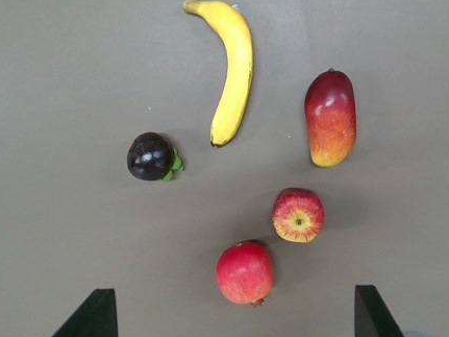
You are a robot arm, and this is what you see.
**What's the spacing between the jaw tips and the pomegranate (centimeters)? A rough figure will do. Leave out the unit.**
36

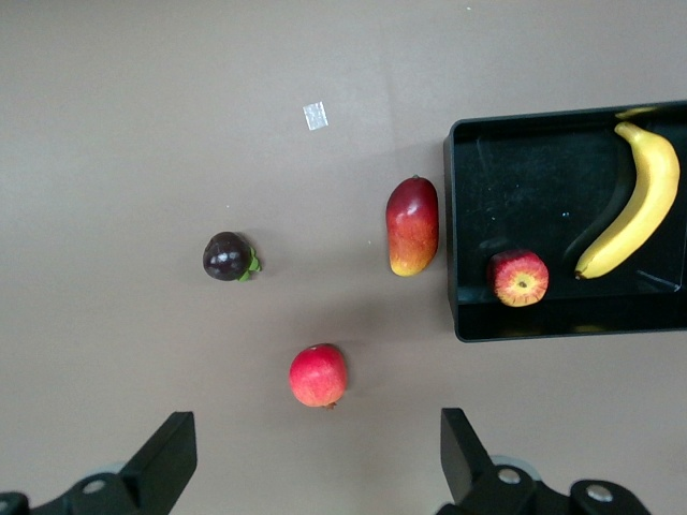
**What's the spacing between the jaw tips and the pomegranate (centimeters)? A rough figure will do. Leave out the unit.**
37

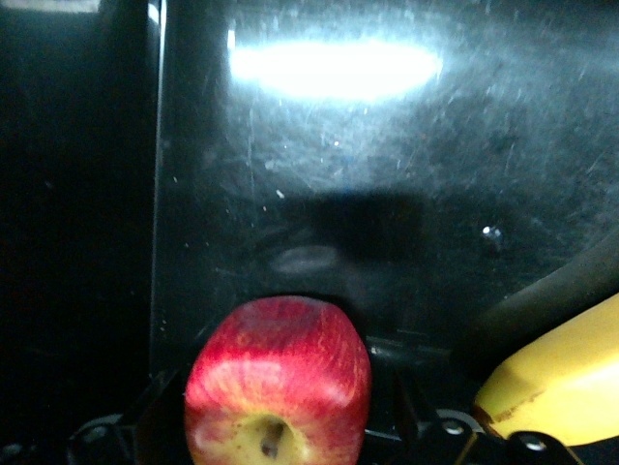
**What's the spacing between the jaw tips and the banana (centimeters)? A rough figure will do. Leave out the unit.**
11

